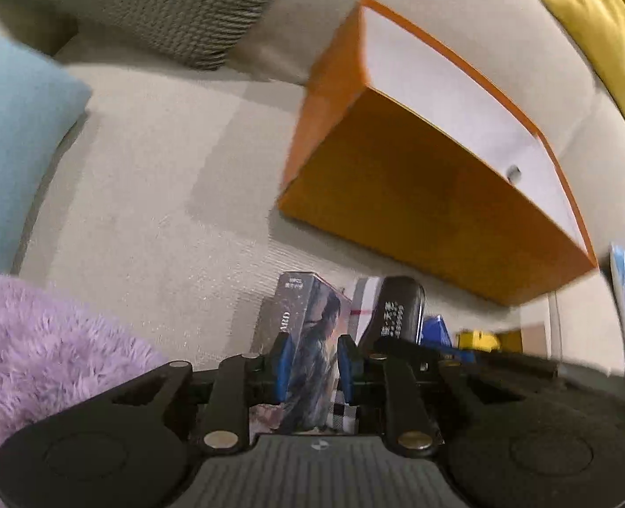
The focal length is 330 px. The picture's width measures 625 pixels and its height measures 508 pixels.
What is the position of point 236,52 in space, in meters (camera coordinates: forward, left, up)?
(0.313, 0.086, 0.225)

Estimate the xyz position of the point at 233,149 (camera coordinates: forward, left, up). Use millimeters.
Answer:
(255, 64, 86)

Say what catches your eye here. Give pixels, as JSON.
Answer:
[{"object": "illustrated card box", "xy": [307, 341]}]

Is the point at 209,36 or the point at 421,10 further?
the point at 421,10

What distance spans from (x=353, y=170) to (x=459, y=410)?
0.160 meters

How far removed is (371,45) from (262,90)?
0.130m

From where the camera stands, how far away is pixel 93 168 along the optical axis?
0.196 meters

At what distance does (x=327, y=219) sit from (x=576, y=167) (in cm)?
53.4

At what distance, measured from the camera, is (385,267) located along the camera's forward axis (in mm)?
277

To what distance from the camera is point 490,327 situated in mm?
316

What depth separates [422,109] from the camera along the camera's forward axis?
1.198 feet

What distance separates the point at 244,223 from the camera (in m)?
0.234

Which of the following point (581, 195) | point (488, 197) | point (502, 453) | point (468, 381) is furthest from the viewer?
point (581, 195)

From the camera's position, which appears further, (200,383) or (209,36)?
(209,36)

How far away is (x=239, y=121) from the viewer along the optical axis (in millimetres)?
270

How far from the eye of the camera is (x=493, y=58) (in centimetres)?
32.8

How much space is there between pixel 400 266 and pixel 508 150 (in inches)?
10.75

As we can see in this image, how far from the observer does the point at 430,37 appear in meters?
0.288
